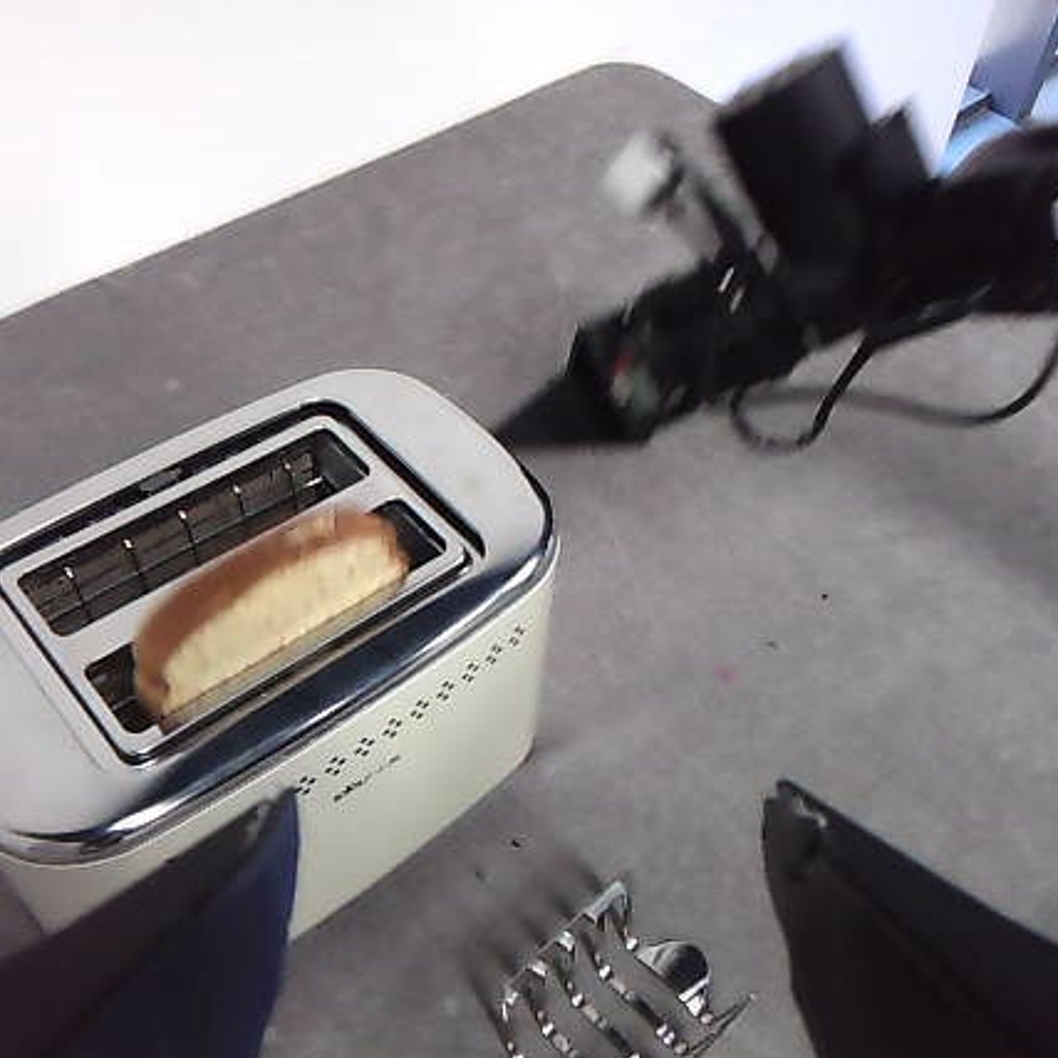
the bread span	11 centimeters
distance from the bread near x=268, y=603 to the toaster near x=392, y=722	7 centimeters
